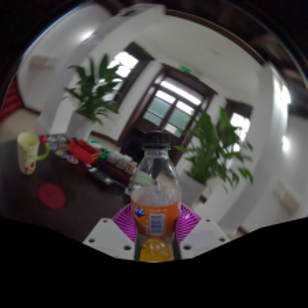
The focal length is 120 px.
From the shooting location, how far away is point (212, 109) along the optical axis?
2.967 m

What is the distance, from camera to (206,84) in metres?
2.824

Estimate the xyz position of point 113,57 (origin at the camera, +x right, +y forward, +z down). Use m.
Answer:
(-0.550, 1.124, -1.282)

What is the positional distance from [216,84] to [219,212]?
11.203 ft

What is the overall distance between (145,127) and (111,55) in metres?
2.620

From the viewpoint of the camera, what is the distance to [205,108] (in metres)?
3.005

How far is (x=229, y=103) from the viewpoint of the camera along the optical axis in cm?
284.7

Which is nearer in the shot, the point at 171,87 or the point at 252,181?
the point at 252,181

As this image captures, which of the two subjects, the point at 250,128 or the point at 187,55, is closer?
the point at 250,128

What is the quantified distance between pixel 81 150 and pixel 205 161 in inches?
22.50

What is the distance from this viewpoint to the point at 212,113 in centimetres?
299.1

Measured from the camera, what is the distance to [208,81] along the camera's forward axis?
2.800 metres

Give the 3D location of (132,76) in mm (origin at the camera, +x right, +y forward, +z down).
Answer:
(-640, 2923, -2233)

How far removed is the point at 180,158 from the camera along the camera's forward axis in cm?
341.1

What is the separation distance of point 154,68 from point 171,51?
0.748 meters

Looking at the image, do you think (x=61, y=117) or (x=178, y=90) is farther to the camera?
(x=178, y=90)

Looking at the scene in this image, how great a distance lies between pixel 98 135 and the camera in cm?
327.6
